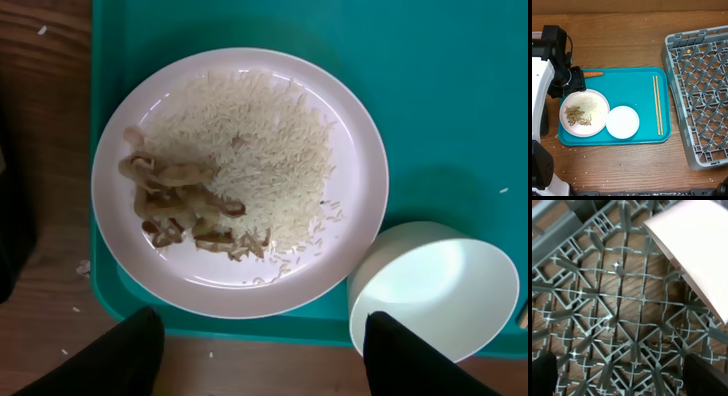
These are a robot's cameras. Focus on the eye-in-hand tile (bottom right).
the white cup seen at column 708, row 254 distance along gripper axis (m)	0.053
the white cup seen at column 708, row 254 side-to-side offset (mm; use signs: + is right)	62
